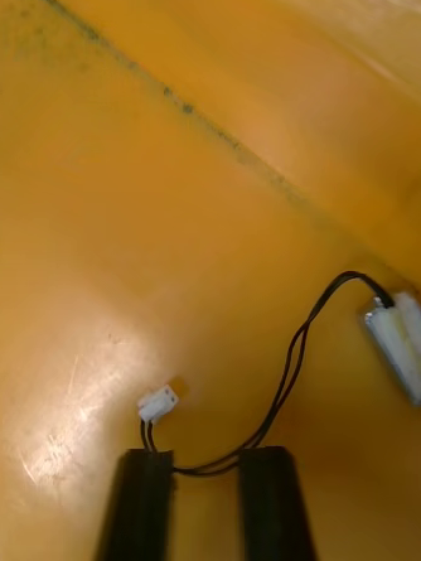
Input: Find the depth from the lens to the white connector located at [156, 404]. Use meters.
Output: It's about 0.113 m away.
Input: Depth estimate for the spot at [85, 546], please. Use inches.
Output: It's roughly 4.7 in from the lens.
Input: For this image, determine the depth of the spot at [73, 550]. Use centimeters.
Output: Somewhere near 11.9 cm.
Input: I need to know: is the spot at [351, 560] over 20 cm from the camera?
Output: Nope.
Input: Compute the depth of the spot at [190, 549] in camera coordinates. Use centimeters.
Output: Approximately 11.6 cm.
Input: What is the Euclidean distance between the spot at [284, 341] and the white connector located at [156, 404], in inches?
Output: roughly 1.2 in
